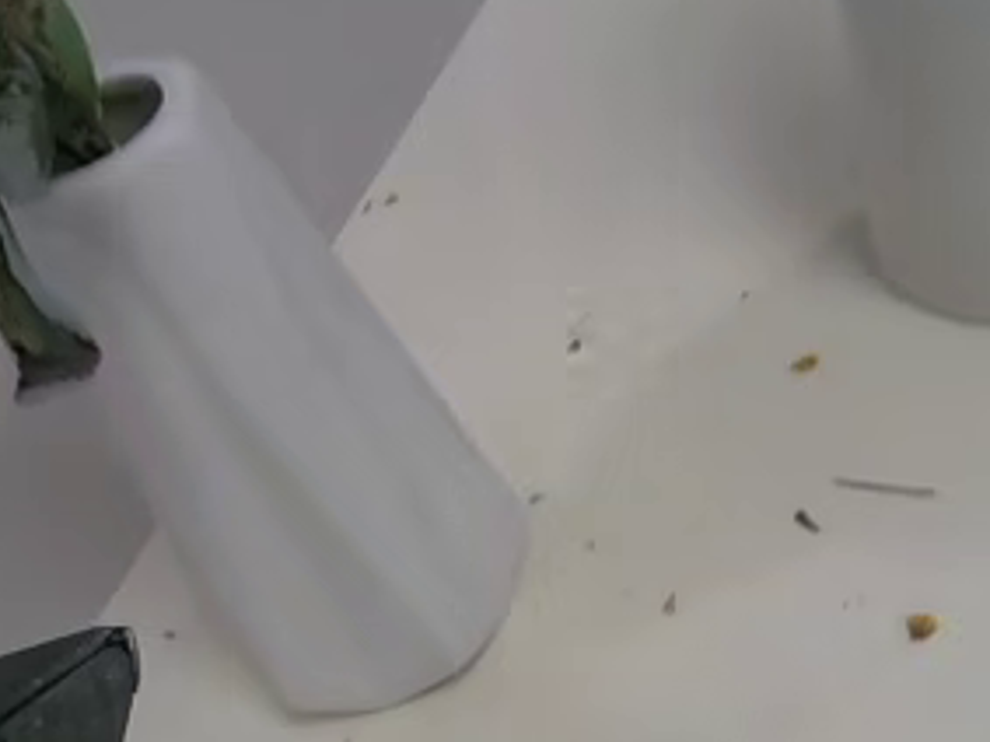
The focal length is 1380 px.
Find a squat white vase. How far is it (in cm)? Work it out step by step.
Location: (320, 488)
Endpoints: (137, 482), (373, 306)
Span in the image = sqrt((373 - 137)**2 + (482 - 306)**2) = 294 px
Physical span ~ 6.1 cm
Distance = focal length * physical span / span in the image = 1380 * 6.1 / 294 = 28.6 cm
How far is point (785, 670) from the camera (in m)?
0.301
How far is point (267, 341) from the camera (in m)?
0.266
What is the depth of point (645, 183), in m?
0.422
